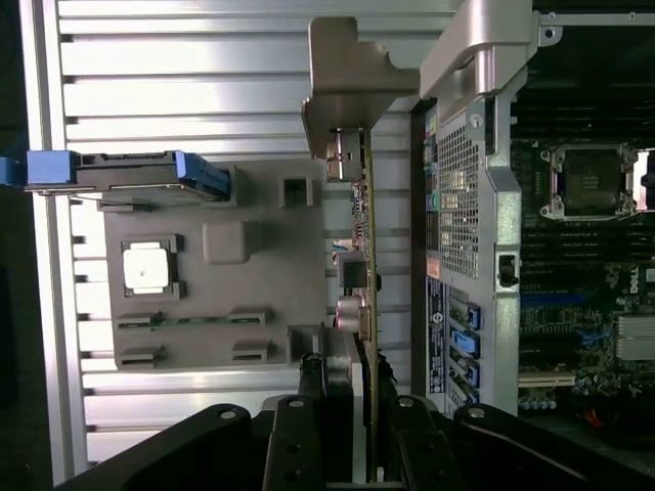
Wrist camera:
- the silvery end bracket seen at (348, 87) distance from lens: 9.7 centimeters
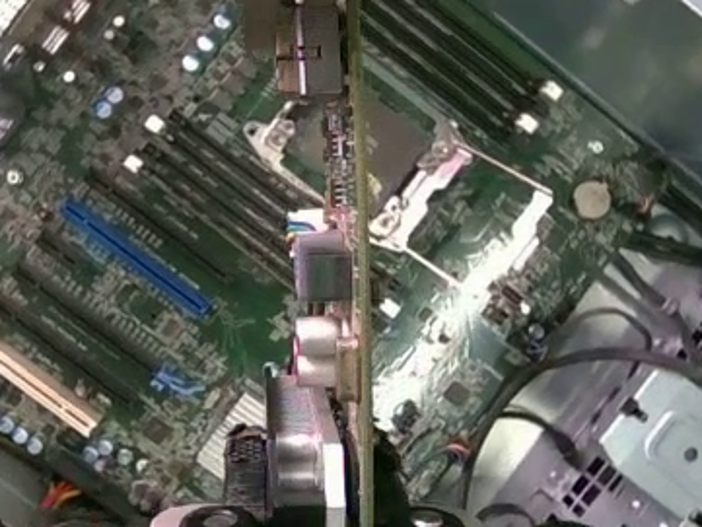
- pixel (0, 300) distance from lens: 37.0 centimeters
